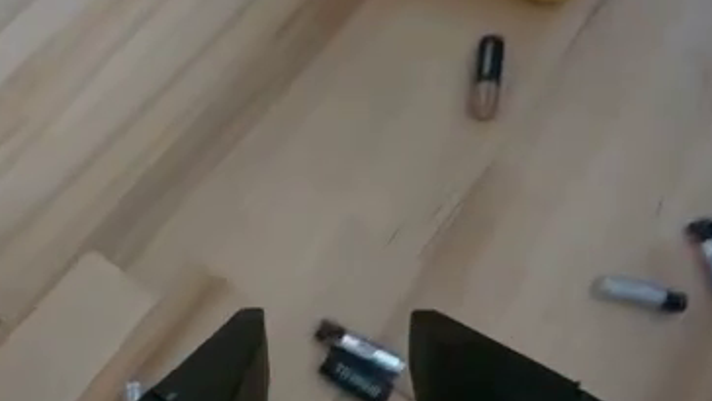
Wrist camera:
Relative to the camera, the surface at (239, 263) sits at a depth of 11.8 in.
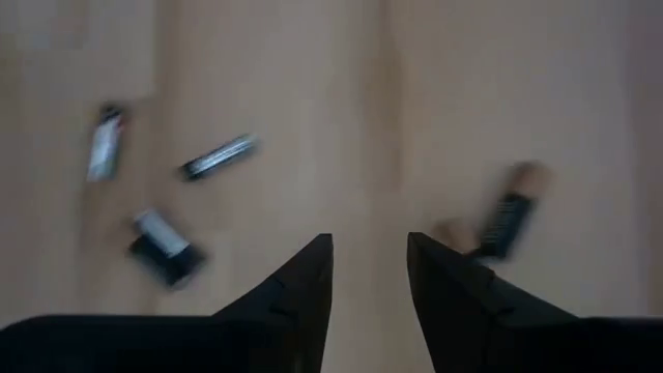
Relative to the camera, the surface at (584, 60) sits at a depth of 6.5 in.
